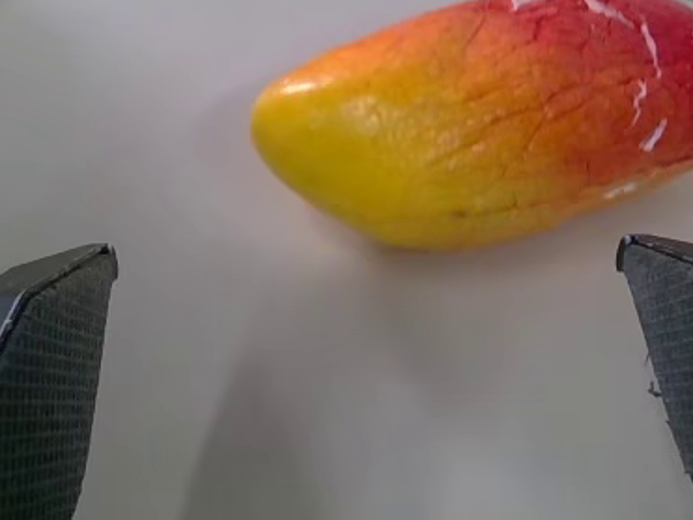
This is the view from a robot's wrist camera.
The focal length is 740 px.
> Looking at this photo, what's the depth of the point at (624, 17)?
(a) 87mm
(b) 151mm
(b)
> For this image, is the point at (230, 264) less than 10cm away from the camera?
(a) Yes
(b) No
(b)
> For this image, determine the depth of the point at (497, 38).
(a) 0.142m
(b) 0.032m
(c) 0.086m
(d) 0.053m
(a)
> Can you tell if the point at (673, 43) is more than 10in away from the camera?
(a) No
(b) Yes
(a)
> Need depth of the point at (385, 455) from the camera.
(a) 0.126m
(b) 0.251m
(a)
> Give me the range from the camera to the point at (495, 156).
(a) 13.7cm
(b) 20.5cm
(a)
